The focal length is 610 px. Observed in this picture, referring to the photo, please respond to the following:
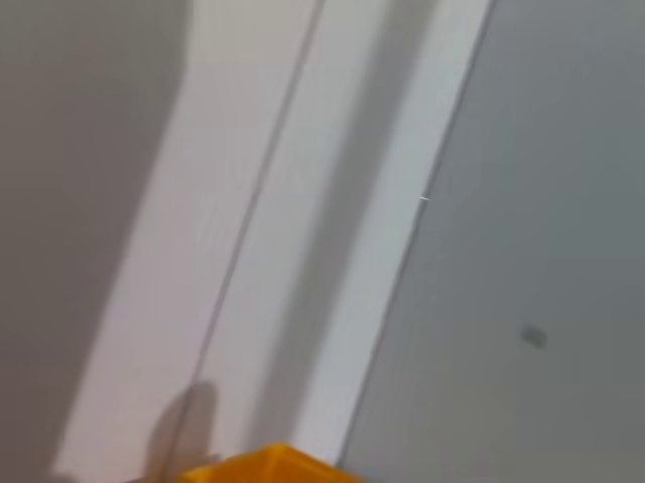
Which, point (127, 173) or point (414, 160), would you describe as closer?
point (127, 173)

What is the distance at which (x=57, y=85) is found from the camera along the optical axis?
33.9 centimetres

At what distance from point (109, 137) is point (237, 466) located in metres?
0.280

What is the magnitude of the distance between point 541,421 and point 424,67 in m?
0.462

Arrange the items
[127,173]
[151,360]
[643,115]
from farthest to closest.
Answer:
1. [643,115]
2. [151,360]
3. [127,173]

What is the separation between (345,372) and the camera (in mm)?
810

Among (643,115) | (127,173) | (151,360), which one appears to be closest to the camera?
(127,173)

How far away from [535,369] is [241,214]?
0.475 metres

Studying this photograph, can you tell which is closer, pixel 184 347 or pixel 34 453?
pixel 34 453

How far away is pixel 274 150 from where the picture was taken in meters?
0.527

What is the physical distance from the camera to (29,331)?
369 millimetres

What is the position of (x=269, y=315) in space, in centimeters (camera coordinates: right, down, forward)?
(-4.5, 7.0, 60.2)

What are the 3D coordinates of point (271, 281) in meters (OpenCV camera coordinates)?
(-0.042, 0.035, 0.585)

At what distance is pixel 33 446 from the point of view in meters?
0.395

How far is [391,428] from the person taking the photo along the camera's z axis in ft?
2.806

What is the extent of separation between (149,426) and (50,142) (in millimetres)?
247

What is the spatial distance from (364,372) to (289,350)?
0.782ft

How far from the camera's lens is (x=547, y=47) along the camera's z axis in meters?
0.825

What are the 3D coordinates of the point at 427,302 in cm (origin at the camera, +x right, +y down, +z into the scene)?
(15.6, 8.0, 85.4)

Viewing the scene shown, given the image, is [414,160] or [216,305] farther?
[414,160]

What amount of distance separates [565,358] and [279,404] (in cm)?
36.6

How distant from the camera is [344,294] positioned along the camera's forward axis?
737 millimetres

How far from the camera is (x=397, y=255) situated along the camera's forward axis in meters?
0.845
